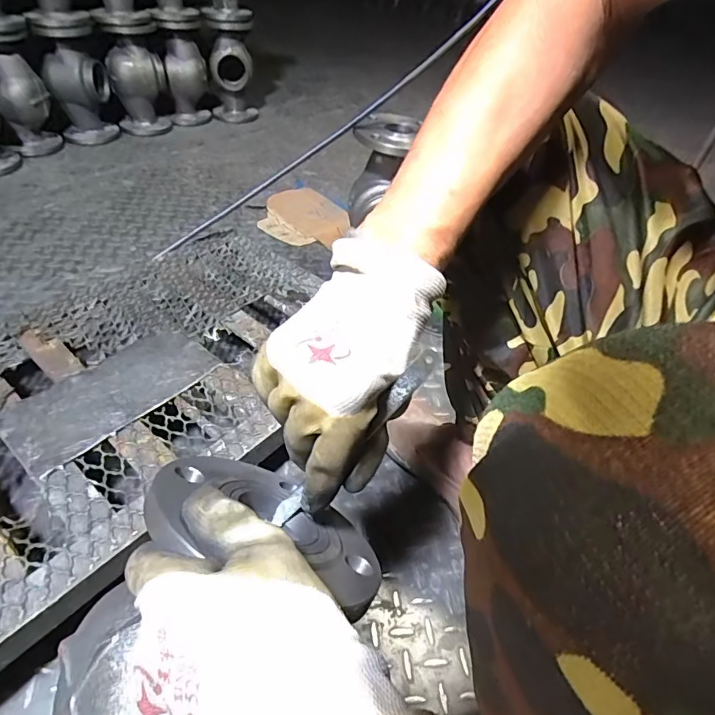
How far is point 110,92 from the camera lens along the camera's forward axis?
1353 mm

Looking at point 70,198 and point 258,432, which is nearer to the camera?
point 258,432

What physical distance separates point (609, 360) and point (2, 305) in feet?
3.184

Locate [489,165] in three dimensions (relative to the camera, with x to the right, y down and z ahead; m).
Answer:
(0.075, -0.109, 0.271)

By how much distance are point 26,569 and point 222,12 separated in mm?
1614

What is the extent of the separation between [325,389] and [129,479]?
1.169 ft

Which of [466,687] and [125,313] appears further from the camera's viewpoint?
[125,313]

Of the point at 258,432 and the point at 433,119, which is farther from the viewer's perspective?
the point at 258,432

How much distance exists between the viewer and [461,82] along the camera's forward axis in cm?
28.0

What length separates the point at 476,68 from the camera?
277mm

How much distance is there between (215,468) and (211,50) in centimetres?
160.5

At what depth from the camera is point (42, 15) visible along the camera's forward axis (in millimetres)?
1143

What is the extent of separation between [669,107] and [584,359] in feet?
7.555

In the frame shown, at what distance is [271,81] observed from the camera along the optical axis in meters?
2.025

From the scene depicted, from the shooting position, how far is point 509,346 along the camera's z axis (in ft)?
1.441

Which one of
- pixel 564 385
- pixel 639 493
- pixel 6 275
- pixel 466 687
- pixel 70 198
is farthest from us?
pixel 70 198

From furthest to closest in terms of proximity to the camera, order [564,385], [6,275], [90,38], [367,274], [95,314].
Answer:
[90,38], [6,275], [95,314], [367,274], [564,385]

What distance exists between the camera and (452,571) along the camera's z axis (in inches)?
21.14

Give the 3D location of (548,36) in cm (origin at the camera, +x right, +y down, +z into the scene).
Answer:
(10.5, -17.7, 26.5)

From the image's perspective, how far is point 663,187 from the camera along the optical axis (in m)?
0.368

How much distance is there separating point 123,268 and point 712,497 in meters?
1.021

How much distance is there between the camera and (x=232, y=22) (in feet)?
4.814

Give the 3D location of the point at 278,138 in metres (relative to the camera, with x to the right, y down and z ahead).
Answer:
(-0.269, -0.743, 1.587)
